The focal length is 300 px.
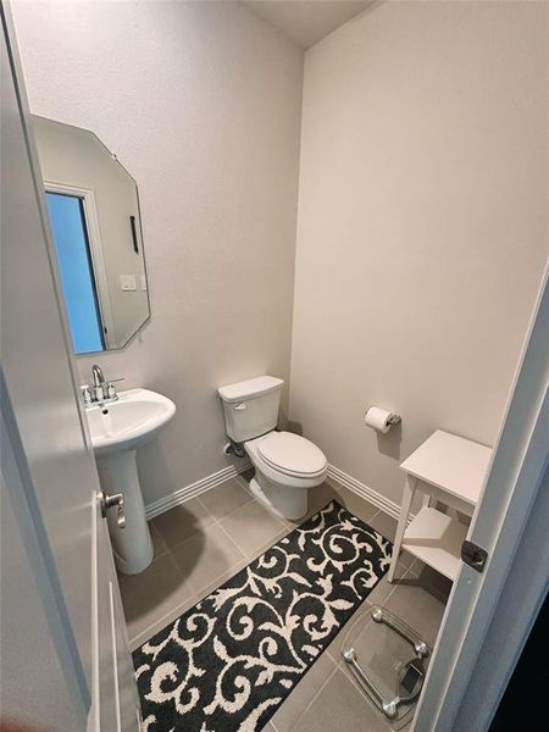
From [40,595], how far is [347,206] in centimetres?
188

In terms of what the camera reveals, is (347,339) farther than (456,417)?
Yes

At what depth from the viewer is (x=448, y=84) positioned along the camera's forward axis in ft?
4.07

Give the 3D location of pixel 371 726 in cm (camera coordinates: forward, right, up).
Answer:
(99, 32, -119)

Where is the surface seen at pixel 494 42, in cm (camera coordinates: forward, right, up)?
(112, 82, 120)

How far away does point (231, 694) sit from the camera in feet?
3.43

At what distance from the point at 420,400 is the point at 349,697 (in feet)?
3.98

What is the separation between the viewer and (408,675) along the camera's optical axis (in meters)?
1.10

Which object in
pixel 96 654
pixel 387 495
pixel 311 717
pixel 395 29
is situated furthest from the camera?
pixel 387 495

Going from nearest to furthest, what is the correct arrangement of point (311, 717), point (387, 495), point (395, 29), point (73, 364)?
1. point (73, 364)
2. point (311, 717)
3. point (395, 29)
4. point (387, 495)

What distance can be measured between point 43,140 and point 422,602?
2.42m

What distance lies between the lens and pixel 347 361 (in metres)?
1.86

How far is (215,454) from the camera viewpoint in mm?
1977

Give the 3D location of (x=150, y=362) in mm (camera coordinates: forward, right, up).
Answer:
(1542, -634, 16)

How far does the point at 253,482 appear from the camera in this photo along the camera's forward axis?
2018 millimetres

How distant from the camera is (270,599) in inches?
52.6

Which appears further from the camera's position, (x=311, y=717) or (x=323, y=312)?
(x=323, y=312)

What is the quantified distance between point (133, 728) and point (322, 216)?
7.19 feet

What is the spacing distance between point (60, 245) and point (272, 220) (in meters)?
1.12

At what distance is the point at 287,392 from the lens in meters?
2.29

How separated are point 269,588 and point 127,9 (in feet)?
8.06

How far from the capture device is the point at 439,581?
4.75 feet

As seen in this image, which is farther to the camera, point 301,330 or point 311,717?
point 301,330
